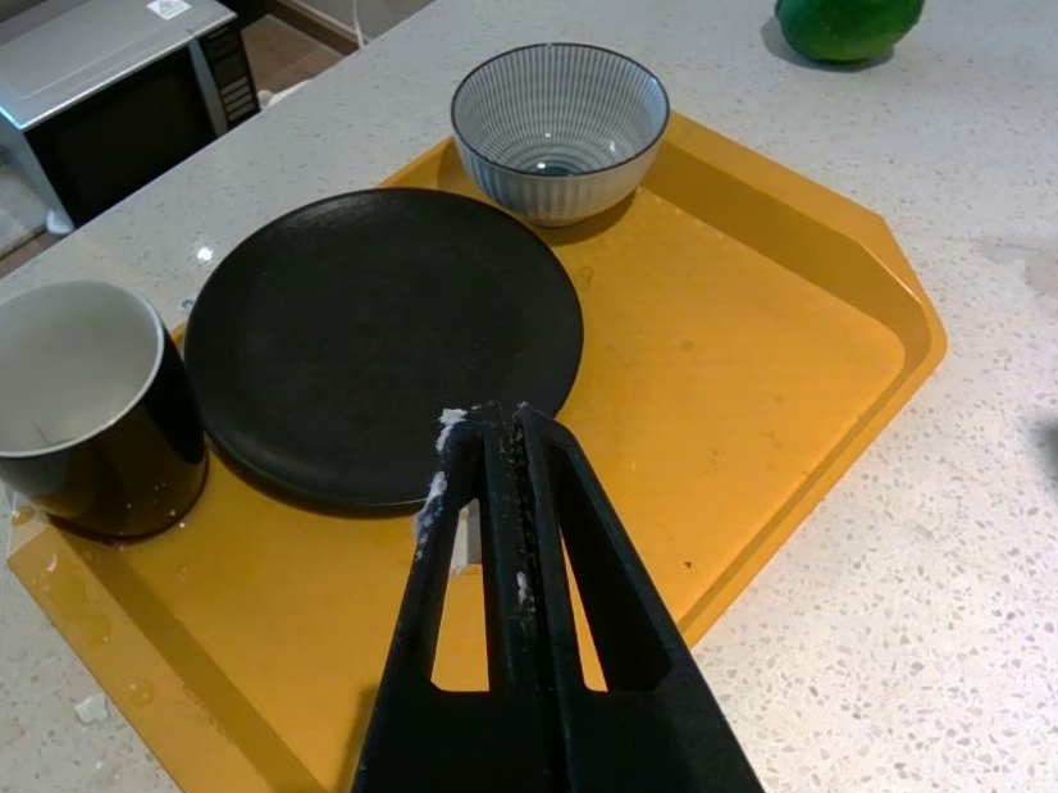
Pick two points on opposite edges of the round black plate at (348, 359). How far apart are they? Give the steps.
Physical span ≈ 20.8 cm
Edges: (217, 449), (534, 234)
Span in pixels = √((534 − 217)² + (449 − 234)²) = 383 px
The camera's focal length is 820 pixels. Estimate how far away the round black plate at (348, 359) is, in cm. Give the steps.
Distance = focal length × physical span ÷ span in pixels = 820 × 20.8 ÷ 383 = 44.5 cm
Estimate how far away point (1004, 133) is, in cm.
49.9
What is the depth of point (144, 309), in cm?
33.2
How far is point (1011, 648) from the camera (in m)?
0.339
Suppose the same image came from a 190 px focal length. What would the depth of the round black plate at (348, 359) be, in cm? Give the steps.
Distance = focal length × physical span ÷ span in pixels = 190 × 20.8 ÷ 383 = 10.3 cm
